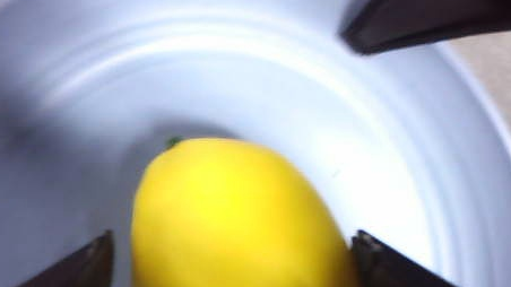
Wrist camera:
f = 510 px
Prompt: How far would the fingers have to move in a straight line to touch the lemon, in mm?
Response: approx. 24 mm

